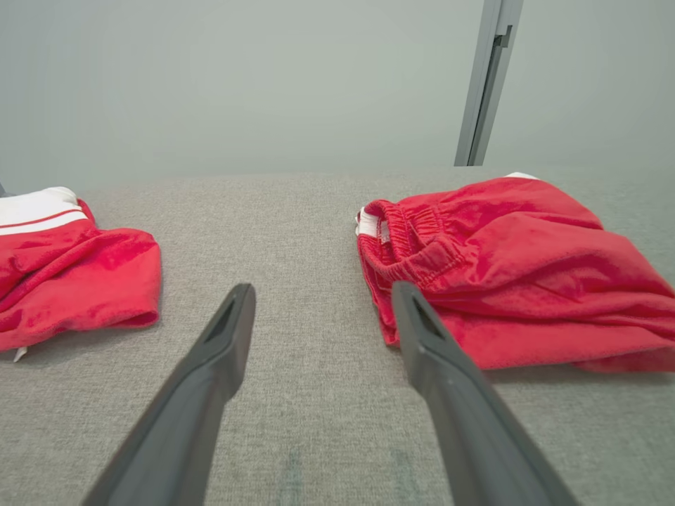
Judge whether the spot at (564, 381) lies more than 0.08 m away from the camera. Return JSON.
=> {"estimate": true}
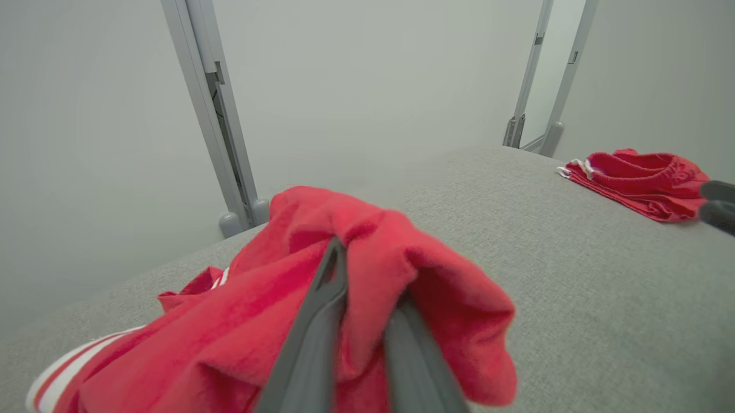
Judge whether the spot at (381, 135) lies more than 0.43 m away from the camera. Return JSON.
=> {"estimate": true}
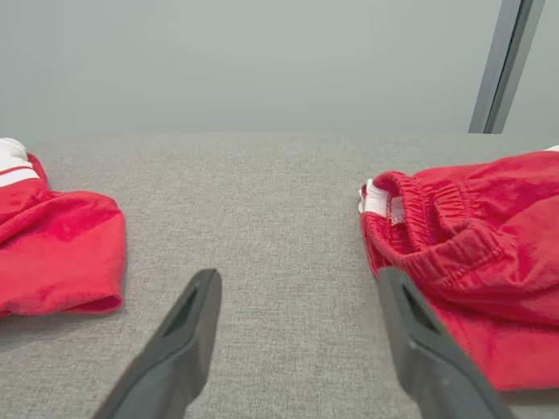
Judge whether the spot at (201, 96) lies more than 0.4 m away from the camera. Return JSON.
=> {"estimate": true}
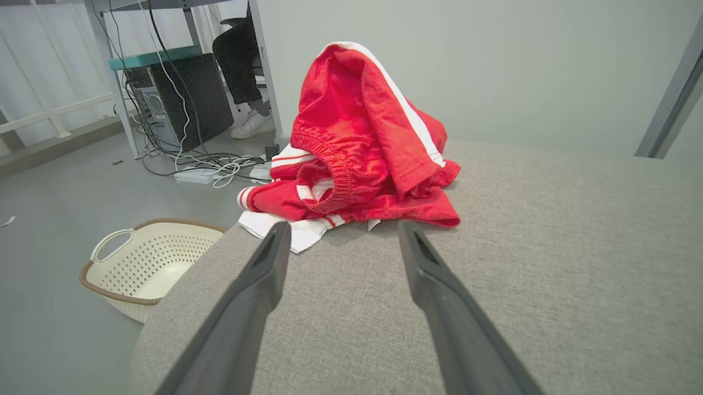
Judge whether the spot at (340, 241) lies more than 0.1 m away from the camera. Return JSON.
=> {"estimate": true}
